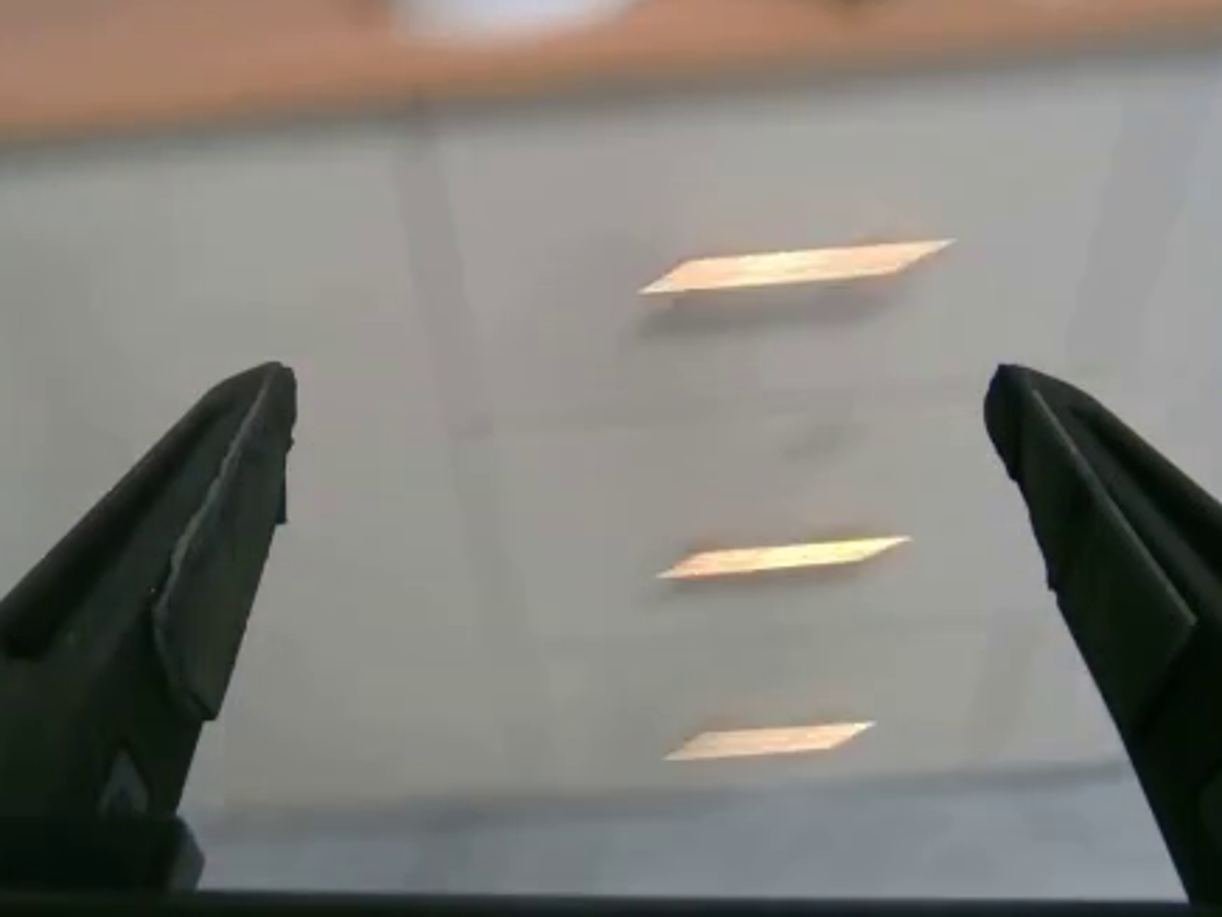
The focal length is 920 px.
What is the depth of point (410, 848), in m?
0.920
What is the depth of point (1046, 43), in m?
0.456
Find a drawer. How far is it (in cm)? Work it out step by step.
Pixel: (612, 189)
Edges: (463, 267), (1098, 221)
Size in the image = √((1098 − 463)² + (267 − 221)²) = 637 px
True size ≈ 36.9 cm
Distance = focal length × true size / size in the image = 920 × 36.9 / 637 = 53.3 cm
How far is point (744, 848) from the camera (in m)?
0.895
